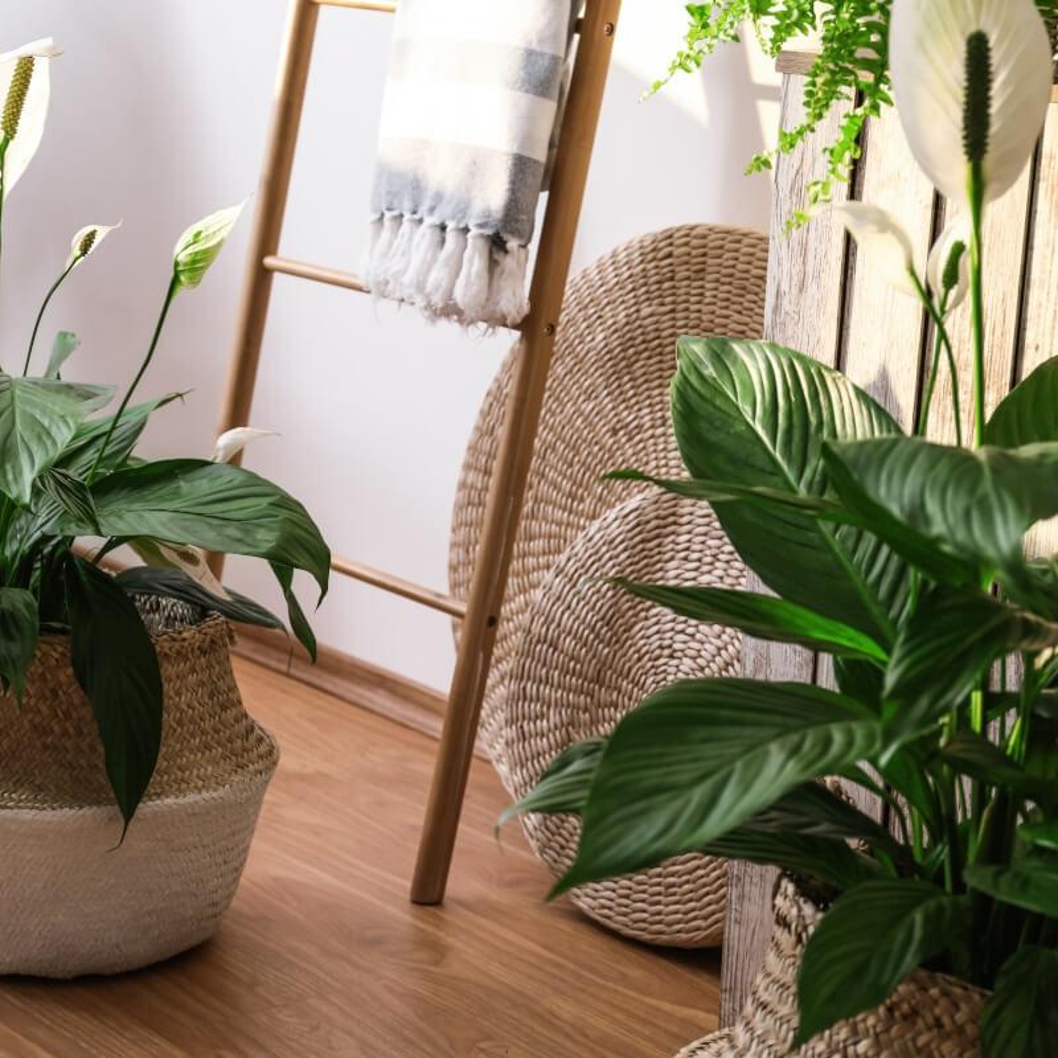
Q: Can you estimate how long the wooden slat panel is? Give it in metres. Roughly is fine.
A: About 0.7 m.
